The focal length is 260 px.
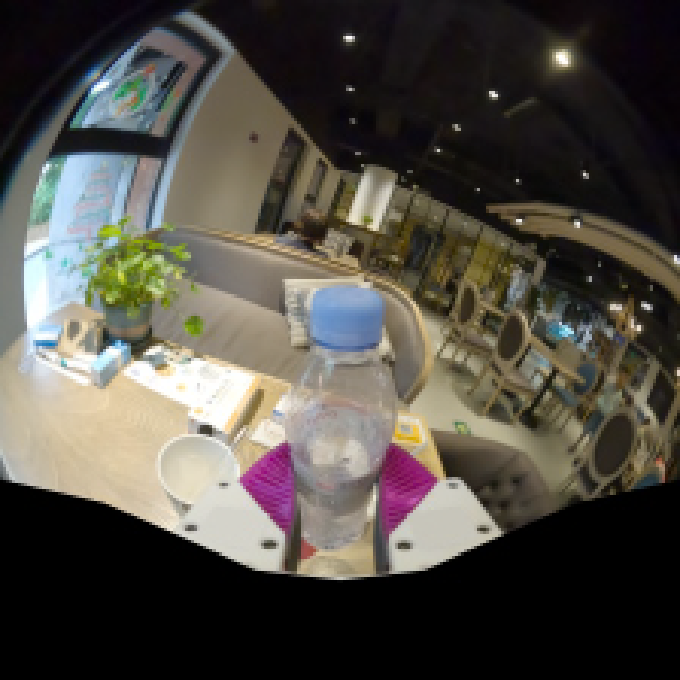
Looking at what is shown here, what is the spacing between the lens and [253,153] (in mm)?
2241

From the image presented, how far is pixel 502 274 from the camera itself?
5842mm

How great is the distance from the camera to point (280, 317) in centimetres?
135.5

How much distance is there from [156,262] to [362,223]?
485.0 centimetres

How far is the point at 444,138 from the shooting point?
269.4 cm

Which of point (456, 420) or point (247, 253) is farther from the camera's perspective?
point (456, 420)

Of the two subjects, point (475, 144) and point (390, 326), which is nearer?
point (390, 326)

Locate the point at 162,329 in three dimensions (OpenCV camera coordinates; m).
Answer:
(-0.776, -0.040, 0.957)

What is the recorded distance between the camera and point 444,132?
2501mm

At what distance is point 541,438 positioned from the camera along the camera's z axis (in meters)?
2.102

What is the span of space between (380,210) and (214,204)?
3.455 metres

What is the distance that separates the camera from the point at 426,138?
297.0 centimetres

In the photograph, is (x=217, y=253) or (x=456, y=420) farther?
(x=456, y=420)

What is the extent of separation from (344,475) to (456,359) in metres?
3.537

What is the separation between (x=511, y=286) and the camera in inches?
230.19

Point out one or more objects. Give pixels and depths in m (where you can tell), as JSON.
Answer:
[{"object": "tabletop", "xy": [92, 426]}, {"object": "clear plastic water bottle", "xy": [341, 441]}, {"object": "small white cup", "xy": [195, 465], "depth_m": 0.246}, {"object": "leafy potted plant", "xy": [129, 280], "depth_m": 0.406}, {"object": "curved bench seat", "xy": [259, 274], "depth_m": 1.402}]

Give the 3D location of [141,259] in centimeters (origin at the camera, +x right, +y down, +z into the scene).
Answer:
(-40.6, -16.0, 40.1)

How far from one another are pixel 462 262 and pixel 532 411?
450.8cm
